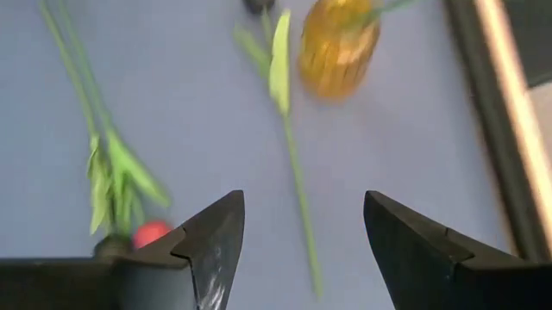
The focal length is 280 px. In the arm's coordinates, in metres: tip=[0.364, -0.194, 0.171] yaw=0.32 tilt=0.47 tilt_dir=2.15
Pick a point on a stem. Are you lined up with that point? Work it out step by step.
Stem: at (304, 203)
Spot straight below the gripper: (312, 190)
Offset right in the image ≈ -0.009 m
Offset up in the image ≈ -0.014 m
Image right, in the arm's axes = (cos(yaw), sin(yaw)) = (cos(0.32), sin(0.32)) = (0.949, 0.315)
Image up, in the arm's axes = (-sin(yaw), cos(yaw)) = (-0.315, 0.949)
Move = offset right · image right + offset up · image up = -0.009 · (0.949, 0.315) + (-0.014) · (-0.315, 0.949) = (-0.004, -0.016) m
Target = tip + move = (0.364, -0.194) + (-0.004, -0.016) = (0.360, -0.210) m
Distance to move = √((-0.004)² + (-0.016)²) = 0.016 m
Lined up (within 0.02 m)? 0.016 < 0.02, so yes
